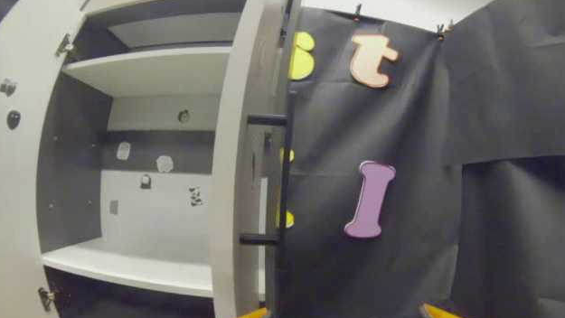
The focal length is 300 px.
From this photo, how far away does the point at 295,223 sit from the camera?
2.922 feet

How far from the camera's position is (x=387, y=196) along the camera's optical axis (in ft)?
2.982

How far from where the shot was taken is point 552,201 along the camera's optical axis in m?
0.490

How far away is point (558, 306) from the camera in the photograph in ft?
1.223

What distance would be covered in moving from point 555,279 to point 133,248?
1111mm

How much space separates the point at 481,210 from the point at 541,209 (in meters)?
0.251

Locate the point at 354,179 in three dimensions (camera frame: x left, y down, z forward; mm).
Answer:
(-233, 73, 915)

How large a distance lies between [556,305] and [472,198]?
0.509m

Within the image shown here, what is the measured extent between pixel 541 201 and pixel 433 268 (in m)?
0.499

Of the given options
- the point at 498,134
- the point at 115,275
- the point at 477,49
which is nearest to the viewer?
the point at 115,275

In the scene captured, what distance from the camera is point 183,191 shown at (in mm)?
706

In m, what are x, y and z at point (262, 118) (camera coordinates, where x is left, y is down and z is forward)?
(0.015, -0.033, 0.211)

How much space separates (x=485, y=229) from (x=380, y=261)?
1.246ft

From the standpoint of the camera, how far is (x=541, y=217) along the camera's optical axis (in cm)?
50.9

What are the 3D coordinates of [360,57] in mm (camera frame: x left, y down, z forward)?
(-266, -435, 989)

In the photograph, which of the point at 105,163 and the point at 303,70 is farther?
the point at 303,70

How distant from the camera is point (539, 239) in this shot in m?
0.496

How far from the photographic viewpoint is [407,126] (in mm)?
950

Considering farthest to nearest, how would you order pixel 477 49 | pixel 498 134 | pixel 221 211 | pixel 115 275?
pixel 477 49 → pixel 498 134 → pixel 115 275 → pixel 221 211

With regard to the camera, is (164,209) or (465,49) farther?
(465,49)

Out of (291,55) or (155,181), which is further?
(155,181)

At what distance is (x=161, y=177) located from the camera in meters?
0.707

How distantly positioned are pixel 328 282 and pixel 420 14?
1.347 metres
